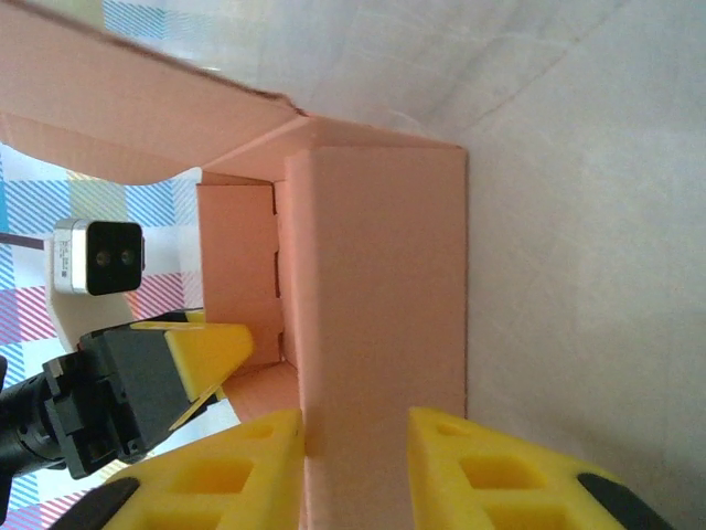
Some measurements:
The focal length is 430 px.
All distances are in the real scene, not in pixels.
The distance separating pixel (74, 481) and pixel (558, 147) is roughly 88.8 cm.
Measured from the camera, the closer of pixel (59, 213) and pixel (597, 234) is pixel (597, 234).
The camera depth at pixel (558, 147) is 8.2 cm.
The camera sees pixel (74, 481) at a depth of 71.4 cm.
